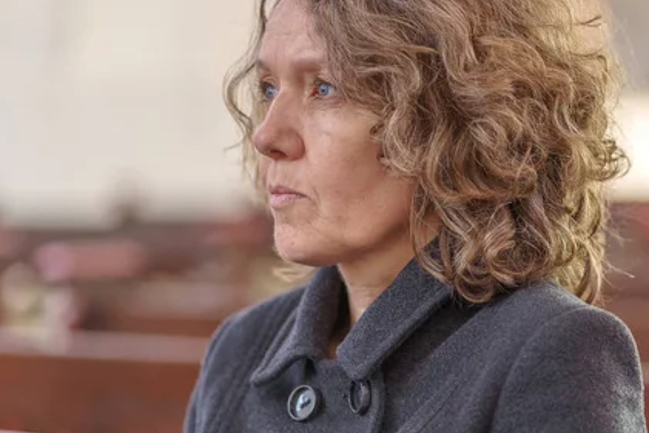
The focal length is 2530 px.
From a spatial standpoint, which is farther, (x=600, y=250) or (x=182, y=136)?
(x=182, y=136)

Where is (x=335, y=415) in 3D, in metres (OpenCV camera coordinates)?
(0.01, 0.21, 2.72)

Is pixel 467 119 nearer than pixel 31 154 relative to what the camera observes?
Yes

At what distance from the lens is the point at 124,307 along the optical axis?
9.74 meters

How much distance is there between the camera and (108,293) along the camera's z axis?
9.72 m

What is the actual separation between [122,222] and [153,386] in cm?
493

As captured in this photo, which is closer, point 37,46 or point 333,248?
point 333,248

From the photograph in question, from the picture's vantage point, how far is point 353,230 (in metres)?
2.69

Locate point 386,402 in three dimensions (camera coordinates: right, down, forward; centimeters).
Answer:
(6, 19, 261)

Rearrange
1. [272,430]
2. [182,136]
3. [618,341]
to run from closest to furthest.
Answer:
1. [618,341]
2. [272,430]
3. [182,136]

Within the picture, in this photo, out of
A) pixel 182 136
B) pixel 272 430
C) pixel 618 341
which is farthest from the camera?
pixel 182 136

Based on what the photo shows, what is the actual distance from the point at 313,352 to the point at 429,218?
0.82 ft

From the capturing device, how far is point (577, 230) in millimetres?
2788

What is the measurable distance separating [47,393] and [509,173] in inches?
190

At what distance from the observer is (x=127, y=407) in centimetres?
719

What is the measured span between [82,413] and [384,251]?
14.9ft

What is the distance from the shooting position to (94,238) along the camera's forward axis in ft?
39.9

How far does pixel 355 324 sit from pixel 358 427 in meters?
0.17

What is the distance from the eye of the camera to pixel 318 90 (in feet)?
8.99

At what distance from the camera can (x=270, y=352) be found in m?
3.07

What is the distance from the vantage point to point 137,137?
15403 millimetres

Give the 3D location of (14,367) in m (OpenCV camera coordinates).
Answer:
(-0.89, 0.43, 7.24)

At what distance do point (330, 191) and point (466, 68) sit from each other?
0.67 feet
